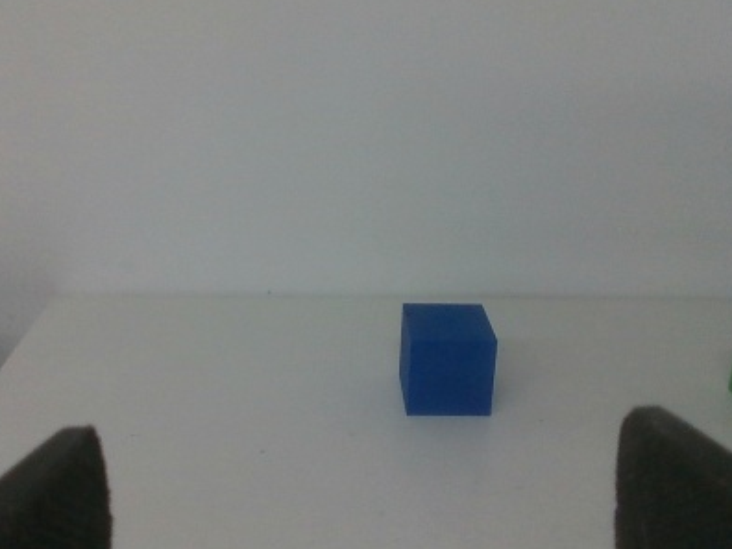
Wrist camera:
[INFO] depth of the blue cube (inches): 19.2
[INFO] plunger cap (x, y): no plunger cap in this image
